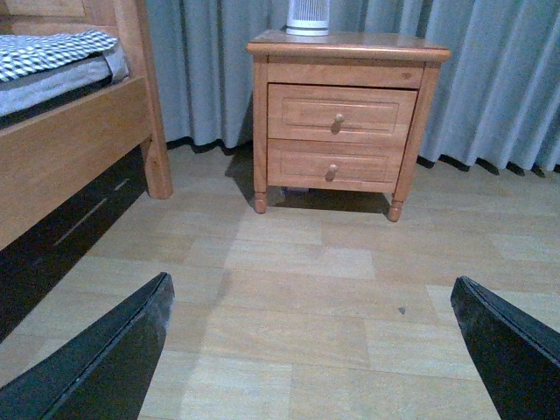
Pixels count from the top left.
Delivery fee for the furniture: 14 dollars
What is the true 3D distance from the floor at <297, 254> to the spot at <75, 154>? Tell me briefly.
Just about 21.9 in.
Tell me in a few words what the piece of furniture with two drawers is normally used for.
Storing things beside a bed
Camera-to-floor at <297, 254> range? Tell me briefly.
About 36.5 in from the camera.
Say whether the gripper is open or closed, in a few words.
It is open.
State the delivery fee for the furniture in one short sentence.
The delivery fee is 14 dollars.
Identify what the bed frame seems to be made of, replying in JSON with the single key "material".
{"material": "wood"}
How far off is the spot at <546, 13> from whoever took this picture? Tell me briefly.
About 41.4 in from the camera.
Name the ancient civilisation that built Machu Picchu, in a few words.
The Inca
